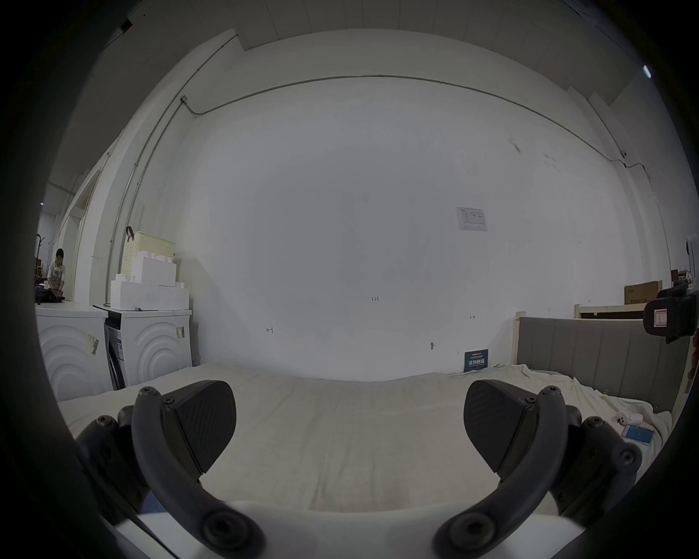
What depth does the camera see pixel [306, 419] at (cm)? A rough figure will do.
About 62 centimeters from the camera.
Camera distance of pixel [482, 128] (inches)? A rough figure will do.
50 inches or so.
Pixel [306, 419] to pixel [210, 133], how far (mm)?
Roughly 2556 millimeters.
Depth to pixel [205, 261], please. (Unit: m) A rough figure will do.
1.29 meters or so.
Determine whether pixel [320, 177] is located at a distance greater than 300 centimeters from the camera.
no
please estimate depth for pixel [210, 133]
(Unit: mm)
It's roughly 1461 millimeters from the lens.
